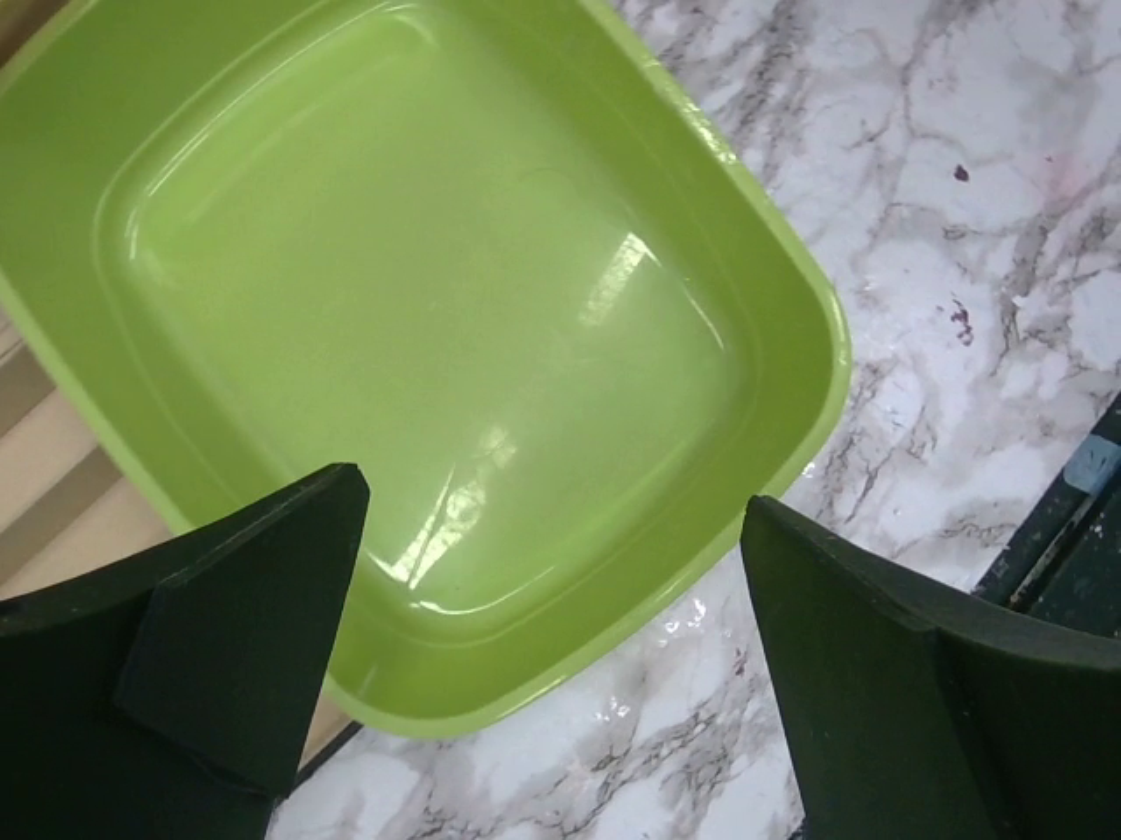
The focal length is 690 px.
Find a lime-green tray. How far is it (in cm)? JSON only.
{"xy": [438, 244], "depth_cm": 37.0}
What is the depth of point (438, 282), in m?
0.369
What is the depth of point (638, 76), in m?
0.296
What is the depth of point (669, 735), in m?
0.360
